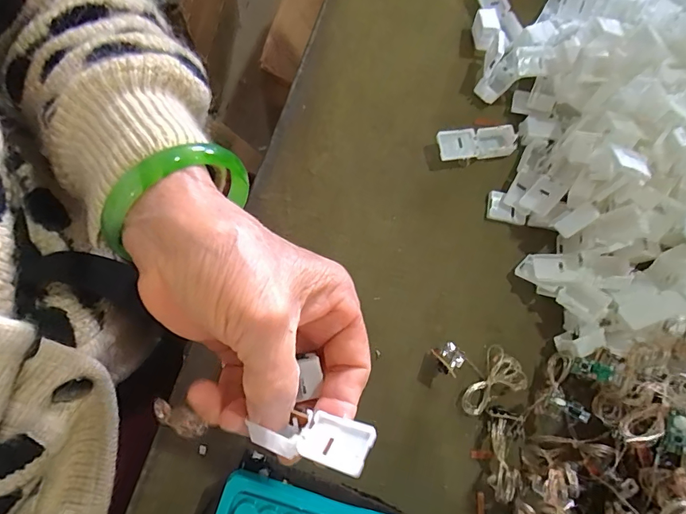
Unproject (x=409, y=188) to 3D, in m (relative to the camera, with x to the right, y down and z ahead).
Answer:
(0.045, -0.047, 0.290)

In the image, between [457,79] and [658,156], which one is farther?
[457,79]

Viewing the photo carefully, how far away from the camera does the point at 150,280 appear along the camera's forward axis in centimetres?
18.0

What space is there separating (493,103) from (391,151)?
8.7 centimetres

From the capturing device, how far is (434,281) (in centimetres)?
27.9

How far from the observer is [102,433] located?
10.81 inches

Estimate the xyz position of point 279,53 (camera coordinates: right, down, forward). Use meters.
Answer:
(-0.120, -0.386, 0.803)

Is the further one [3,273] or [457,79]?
[457,79]

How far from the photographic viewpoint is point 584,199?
0.261 metres

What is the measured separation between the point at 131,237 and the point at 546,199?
0.817 feet

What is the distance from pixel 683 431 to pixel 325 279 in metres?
0.200

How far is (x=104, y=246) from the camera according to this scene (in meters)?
0.207

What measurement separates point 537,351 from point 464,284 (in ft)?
0.211

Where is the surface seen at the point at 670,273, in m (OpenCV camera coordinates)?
(0.205, 0.010, 0.266)

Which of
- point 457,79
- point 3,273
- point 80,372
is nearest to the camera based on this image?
point 3,273

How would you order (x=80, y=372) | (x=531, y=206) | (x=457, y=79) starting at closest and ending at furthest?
(x=80, y=372)
(x=531, y=206)
(x=457, y=79)

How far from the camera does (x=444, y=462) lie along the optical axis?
0.255 metres

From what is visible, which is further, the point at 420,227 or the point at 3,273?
the point at 420,227

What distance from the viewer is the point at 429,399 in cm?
26.2

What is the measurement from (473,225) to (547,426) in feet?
0.442

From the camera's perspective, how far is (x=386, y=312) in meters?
0.269

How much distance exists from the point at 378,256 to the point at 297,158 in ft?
0.278

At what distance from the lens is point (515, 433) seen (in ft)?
0.857
